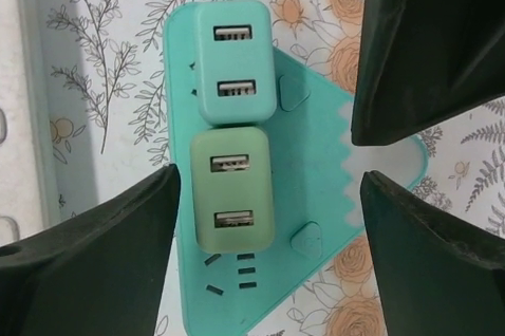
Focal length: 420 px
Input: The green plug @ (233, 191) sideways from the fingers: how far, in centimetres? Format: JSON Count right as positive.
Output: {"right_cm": -1.1}
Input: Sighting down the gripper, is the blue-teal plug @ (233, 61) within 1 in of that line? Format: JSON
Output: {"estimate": false}
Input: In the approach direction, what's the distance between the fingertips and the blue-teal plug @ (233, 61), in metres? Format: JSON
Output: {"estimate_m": 0.021}
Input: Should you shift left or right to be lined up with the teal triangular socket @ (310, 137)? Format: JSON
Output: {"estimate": "right"}
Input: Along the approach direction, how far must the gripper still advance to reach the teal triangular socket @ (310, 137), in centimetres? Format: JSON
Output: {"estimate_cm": 3.3}
